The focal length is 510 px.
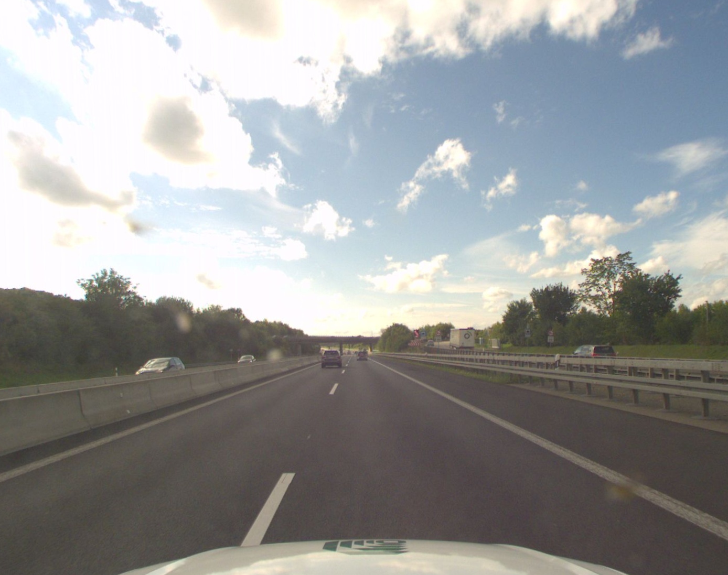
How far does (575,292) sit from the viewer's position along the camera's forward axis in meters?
68.0

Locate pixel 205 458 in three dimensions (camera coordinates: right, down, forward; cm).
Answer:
(-230, 247, 712)

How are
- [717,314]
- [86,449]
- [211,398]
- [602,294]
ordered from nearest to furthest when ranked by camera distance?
[86,449] < [211,398] < [717,314] < [602,294]

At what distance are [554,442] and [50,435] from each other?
28.3 ft

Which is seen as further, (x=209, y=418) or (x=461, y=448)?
(x=209, y=418)

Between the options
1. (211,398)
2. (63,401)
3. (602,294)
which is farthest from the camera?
(602,294)

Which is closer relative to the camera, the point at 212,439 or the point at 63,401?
the point at 212,439

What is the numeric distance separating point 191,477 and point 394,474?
2.53m

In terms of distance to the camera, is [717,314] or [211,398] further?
[717,314]

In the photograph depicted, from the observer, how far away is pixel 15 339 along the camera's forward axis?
37754 mm

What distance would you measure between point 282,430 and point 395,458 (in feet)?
11.5

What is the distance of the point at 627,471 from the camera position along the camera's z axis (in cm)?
599

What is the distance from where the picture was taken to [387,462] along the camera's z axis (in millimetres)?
6683

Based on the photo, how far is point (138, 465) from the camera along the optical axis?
6.63 meters

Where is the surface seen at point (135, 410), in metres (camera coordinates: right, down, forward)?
(-5.64, 3.01, 12.21)

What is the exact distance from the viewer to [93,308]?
53.1m

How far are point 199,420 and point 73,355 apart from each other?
41364 mm

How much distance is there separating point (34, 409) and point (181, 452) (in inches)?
125

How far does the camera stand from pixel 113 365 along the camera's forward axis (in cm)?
5231

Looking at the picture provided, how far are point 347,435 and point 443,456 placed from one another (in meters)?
2.44

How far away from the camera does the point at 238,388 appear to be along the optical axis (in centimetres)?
2168

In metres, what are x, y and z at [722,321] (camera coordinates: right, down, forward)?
(25.93, 2.59, 37.15)

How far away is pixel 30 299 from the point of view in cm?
4609
